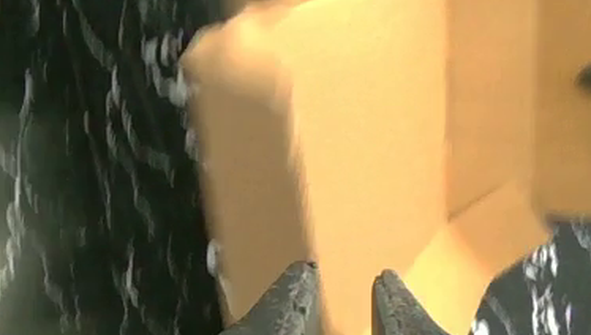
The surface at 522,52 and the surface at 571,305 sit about 25.6 cm from each other.
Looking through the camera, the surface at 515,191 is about 47.5 cm away.
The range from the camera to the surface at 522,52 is 44.8 cm.
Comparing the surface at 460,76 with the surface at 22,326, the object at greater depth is the surface at 460,76.
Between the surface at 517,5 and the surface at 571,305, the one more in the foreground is the surface at 517,5.
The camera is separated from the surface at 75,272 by 38.0 cm.
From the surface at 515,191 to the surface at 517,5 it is 12.9 cm.
